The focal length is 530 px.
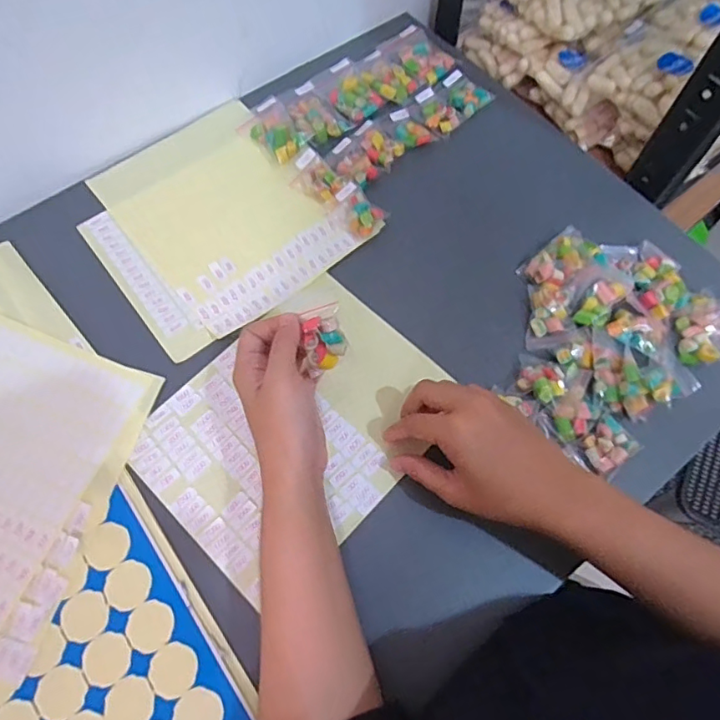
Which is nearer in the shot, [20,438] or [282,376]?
[282,376]

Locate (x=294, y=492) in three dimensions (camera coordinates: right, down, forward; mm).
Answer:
(-37, 75, 298)

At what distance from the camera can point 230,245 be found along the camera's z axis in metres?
0.45

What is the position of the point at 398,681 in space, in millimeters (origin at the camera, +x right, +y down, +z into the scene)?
(22, 184, 301)

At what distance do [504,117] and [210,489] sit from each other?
0.43m

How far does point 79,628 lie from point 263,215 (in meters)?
0.34

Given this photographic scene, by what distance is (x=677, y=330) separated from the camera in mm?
408

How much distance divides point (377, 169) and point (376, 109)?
0.07 meters

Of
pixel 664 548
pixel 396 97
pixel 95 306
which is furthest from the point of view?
pixel 396 97

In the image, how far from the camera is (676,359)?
1.311 feet

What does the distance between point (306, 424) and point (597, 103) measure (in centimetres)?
43.2

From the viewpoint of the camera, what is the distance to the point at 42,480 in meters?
0.36

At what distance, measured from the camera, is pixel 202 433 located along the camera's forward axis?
0.38 meters

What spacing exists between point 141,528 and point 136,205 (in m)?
0.28

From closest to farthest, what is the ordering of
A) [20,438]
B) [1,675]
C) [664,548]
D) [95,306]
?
[664,548] < [1,675] < [20,438] < [95,306]

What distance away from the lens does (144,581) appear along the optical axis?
0.34 m

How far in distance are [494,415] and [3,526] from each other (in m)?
0.33

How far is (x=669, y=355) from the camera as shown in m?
0.40

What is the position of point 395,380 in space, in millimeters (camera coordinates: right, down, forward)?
(27, 16, 398)

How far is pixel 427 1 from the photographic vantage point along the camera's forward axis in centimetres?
57.8

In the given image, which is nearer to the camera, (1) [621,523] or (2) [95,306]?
(1) [621,523]

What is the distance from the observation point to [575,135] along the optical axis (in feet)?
1.71

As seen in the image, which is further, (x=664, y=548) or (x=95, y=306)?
(x=95, y=306)
